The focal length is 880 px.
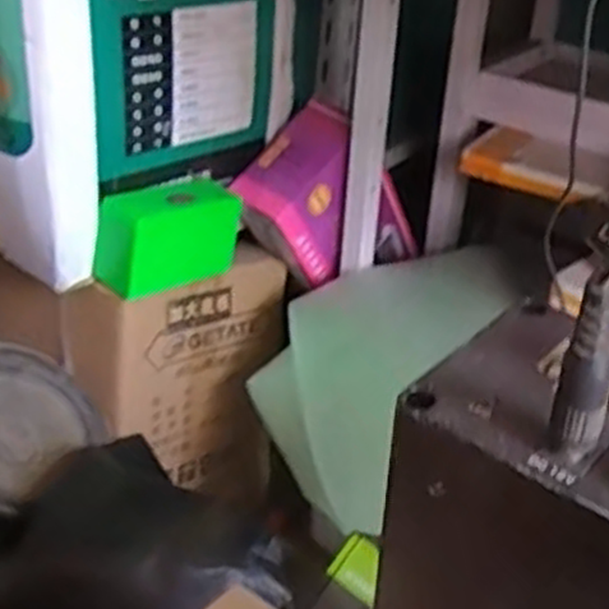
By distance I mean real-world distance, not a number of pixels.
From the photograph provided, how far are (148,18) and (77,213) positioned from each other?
20.8 cm

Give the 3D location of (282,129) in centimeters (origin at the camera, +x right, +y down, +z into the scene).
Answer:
(-2.4, -21.0, 106.5)

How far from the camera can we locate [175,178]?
1.002 m

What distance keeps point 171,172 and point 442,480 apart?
34.40 inches

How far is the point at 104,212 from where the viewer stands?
3.103 ft

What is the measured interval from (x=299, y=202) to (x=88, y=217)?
0.801 ft

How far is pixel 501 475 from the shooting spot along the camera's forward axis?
145 millimetres

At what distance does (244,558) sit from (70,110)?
0.453 meters

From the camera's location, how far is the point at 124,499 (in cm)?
85.5

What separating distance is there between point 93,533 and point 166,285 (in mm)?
290

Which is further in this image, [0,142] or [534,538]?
[0,142]

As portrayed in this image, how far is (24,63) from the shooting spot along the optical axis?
820 millimetres

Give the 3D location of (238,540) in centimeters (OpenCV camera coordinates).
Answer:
(-6.0, 21.7, 81.2)

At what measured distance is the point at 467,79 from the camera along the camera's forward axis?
44.81 inches

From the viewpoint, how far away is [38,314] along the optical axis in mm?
1079

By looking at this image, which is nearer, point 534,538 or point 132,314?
point 534,538

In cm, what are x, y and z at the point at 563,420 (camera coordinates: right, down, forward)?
(4.2, 1.9, 13.8)

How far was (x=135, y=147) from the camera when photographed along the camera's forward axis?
937 millimetres

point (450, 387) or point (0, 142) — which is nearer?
point (450, 387)

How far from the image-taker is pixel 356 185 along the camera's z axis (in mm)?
1038

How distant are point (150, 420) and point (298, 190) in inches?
12.62
